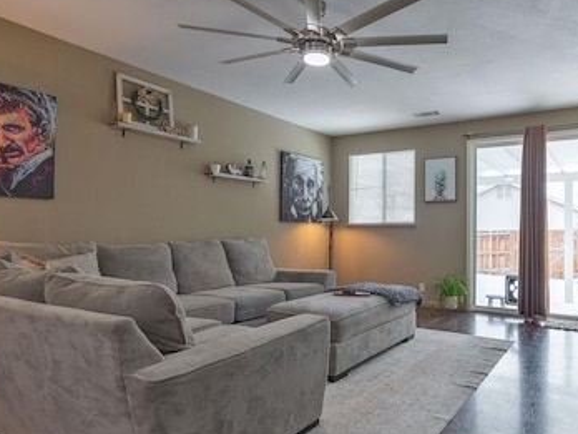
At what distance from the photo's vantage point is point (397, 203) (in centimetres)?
613

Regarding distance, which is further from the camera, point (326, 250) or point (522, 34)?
point (326, 250)

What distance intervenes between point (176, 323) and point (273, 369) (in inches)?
18.6

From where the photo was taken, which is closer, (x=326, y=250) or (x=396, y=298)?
(x=396, y=298)

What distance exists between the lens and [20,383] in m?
1.96

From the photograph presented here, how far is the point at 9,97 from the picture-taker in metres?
3.45

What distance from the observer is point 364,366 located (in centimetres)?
316

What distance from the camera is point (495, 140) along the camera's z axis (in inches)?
208

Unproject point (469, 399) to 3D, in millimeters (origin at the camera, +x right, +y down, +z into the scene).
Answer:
(1129, 1141, 2455)

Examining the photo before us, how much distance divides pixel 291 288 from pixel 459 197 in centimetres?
273

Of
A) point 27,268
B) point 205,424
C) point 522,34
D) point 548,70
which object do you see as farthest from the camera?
point 548,70

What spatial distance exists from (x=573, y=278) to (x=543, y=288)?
62 cm

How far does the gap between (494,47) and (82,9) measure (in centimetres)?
299

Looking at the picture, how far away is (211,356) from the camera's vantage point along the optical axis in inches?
64.5

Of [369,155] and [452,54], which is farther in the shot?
[369,155]

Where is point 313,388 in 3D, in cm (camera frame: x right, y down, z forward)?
(13, 88, 213)

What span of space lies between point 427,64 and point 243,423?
129 inches

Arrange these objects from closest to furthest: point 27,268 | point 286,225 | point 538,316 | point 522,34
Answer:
1. point 27,268
2. point 522,34
3. point 538,316
4. point 286,225

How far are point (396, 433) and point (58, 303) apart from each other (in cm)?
168

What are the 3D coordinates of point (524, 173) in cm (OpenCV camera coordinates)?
(286, -52, 488)

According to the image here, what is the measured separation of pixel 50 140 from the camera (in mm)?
3661

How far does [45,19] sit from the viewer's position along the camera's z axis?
342cm

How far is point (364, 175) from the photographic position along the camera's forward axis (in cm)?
649
